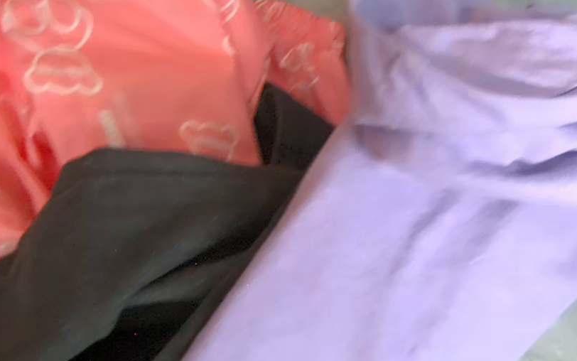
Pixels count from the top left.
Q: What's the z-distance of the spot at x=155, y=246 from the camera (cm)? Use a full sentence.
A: Judging by eye, the spot at x=155, y=246 is 20.9 centimetres from the camera.
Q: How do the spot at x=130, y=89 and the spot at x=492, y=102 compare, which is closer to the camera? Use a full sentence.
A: The nearer to the camera, of the spot at x=130, y=89 and the spot at x=492, y=102, is the spot at x=492, y=102.
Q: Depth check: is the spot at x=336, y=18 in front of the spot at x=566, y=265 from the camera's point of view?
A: No.
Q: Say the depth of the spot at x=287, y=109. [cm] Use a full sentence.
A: From where the picture was taken, the spot at x=287, y=109 is about 32.3 centimetres away.
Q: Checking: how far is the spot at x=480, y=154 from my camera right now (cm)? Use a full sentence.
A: The camera sees the spot at x=480, y=154 at a depth of 17.9 centimetres.
